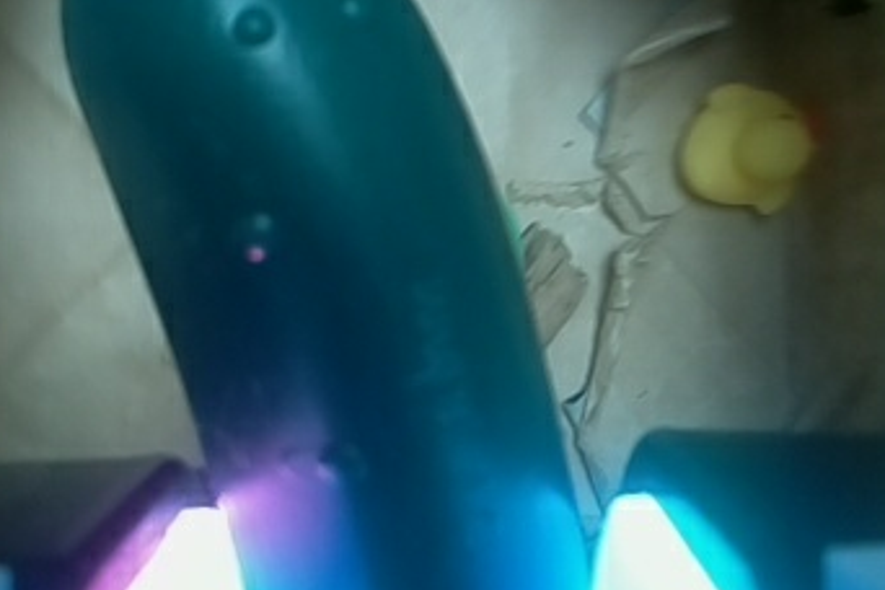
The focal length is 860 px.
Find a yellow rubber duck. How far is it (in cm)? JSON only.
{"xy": [746, 148], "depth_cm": 21.9}
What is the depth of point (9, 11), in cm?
20.8
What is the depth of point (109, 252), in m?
0.21
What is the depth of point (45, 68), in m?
0.21
